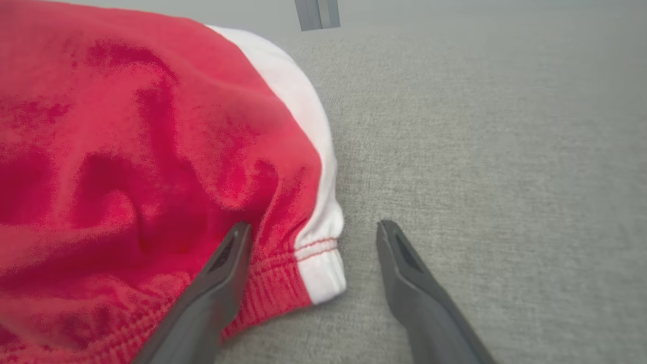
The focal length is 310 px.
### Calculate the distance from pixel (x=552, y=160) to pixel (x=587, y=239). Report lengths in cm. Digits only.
3.4

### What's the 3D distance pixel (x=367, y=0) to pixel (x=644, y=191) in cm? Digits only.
50.1

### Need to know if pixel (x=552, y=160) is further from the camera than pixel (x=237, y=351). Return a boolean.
true

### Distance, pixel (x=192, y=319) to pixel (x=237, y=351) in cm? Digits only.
2.9

